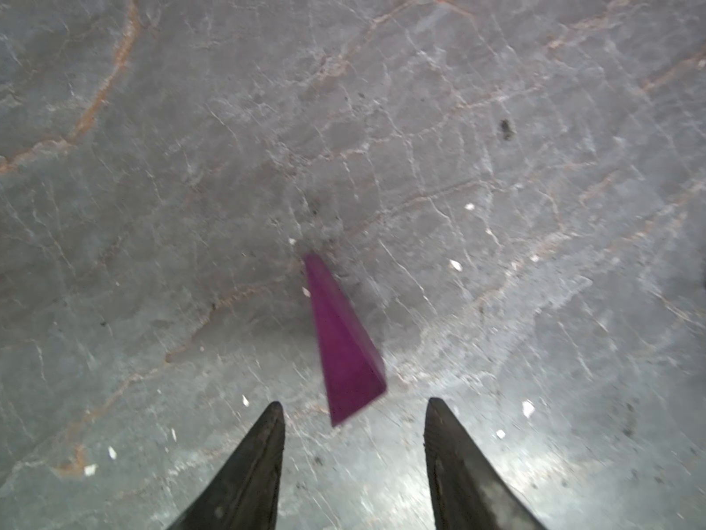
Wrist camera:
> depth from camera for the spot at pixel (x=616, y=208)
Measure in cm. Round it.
13 centimetres
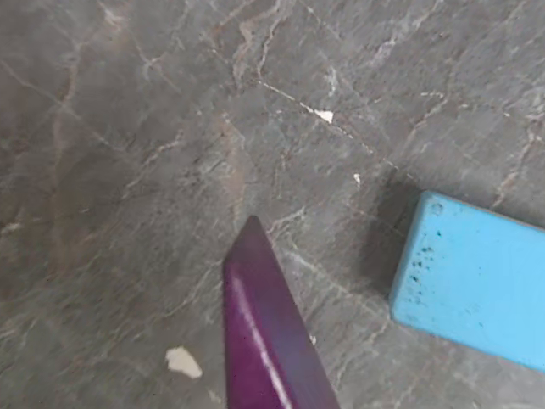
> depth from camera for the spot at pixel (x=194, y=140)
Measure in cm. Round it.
15 centimetres
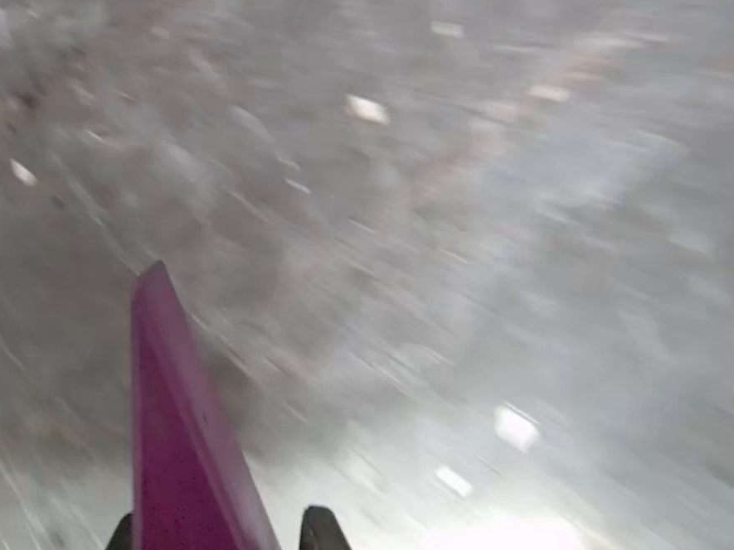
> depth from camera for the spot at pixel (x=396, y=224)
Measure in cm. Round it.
12 centimetres
